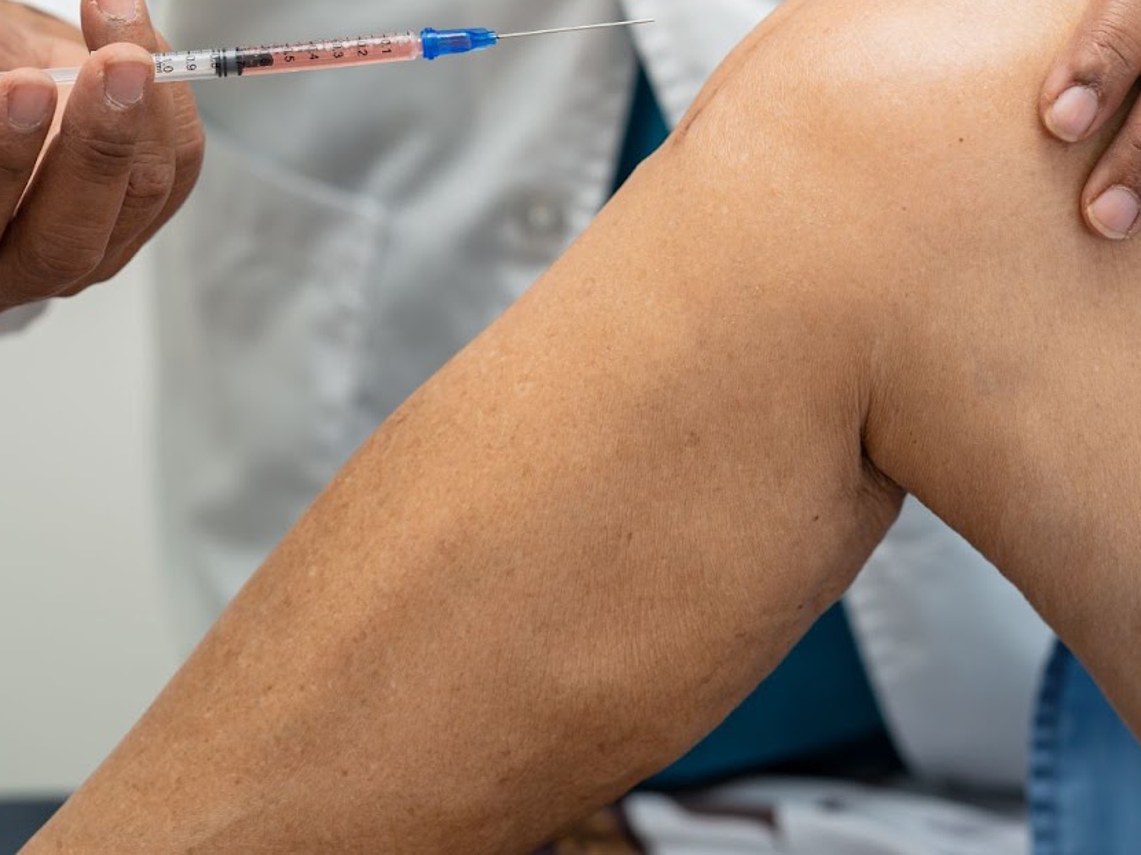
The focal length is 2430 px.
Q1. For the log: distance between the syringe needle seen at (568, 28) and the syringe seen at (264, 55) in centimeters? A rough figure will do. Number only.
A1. 11

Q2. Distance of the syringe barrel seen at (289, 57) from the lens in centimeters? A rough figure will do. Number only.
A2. 60

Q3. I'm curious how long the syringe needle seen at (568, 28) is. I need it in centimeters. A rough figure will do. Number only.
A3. 4

